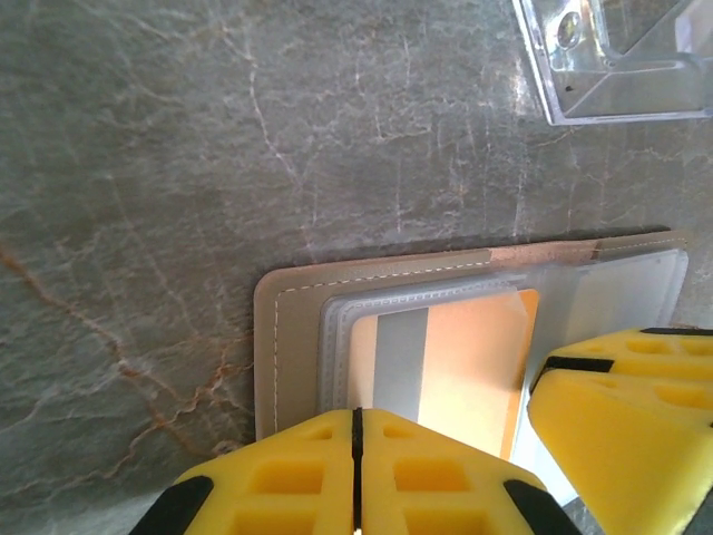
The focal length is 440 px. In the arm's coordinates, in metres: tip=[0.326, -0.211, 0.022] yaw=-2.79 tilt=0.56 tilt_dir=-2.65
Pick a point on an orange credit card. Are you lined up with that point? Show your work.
Orange credit card: at (468, 357)
Spot straight below the gripper: (344, 416)
Offset right in the image: about 0.036 m
Offset up in the image: about 0.004 m
Image right, in the arm's axes = (cos(yaw), sin(yaw)) = (cos(-2.79), sin(-2.79)) = (-0.939, -0.344)
Image up, in the arm's axes = (-sin(yaw), cos(yaw)) = (0.344, -0.939)
Move = offset right * image right + offset up * image up = 0.036 * (-0.939, -0.344) + 0.004 * (0.344, -0.939) = (-0.032, -0.016) m
New position = tip + move = (0.326, -0.211) + (-0.032, -0.016) = (0.294, -0.227) m
Distance to move = sqrt((-0.032)^2 + (-0.016)^2) = 0.036 m
Lined up (within 0.02 m)? 0.036 >= 0.02, so no
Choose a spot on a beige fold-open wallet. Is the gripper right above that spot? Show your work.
Beige fold-open wallet: at (290, 334)
Spot straight below the gripper: (344, 416)
Offset right in the image: about -0.010 m
Offset up in the image: about 0.023 m
Image right, in the arm's axes = (cos(yaw), sin(yaw)) = (cos(-2.79), sin(-2.79)) = (-0.939, -0.344)
Image up, in the arm's axes = (-sin(yaw), cos(yaw)) = (0.344, -0.939)
Move = offset right * image right + offset up * image up = -0.010 * (-0.939, -0.344) + 0.023 * (0.344, -0.939) = (0.017, -0.018) m
New position = tip + move = (0.326, -0.211) + (0.017, -0.018) = (0.343, -0.229) m
Distance to move = sqrt(0.017^2 + (-0.018)^2) = 0.025 m
Lined up (within 0.02 m)? 0.025 >= 0.02, so no
